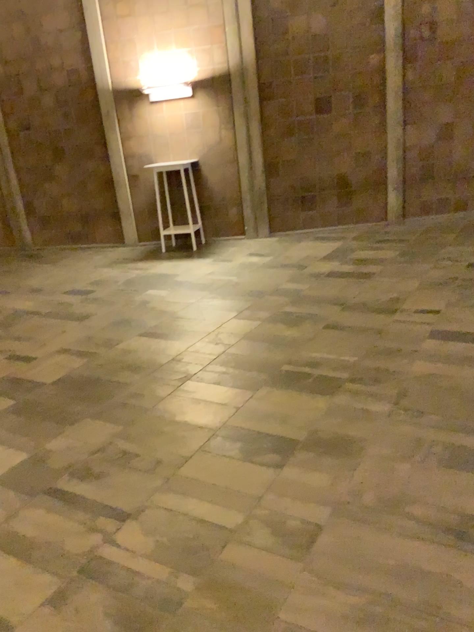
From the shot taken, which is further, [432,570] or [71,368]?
[71,368]

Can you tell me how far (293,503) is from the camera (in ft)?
7.02

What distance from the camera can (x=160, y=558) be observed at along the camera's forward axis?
6.34 ft

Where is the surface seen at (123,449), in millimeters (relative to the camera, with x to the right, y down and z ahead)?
(-570, 710, 2660)

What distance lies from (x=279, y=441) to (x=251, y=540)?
67 cm

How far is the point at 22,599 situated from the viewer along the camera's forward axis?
1816 millimetres

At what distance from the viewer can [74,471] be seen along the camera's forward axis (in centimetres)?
251

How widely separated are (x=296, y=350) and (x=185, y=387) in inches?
32.9

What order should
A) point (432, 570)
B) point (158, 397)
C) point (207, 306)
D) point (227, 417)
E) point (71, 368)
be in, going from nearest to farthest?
point (432, 570) → point (227, 417) → point (158, 397) → point (71, 368) → point (207, 306)

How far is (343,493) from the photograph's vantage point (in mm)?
2156

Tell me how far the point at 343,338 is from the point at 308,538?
1.96 m

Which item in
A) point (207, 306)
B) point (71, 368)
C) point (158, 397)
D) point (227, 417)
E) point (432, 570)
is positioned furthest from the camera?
point (207, 306)

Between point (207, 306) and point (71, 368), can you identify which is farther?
point (207, 306)

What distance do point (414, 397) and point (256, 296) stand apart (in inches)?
88.2

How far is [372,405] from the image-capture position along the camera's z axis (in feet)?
9.23

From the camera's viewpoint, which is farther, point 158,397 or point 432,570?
point 158,397

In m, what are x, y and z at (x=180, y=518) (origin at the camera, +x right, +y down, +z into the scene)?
(-0.23, 0.85, 2.12)

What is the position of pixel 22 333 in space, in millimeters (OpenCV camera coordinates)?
(-1861, 211, 4574)

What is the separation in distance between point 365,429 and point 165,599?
127cm

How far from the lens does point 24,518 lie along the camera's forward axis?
7.29 feet

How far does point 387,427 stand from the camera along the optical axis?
102 inches

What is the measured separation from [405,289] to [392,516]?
296 centimetres

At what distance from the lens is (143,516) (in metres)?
2.16
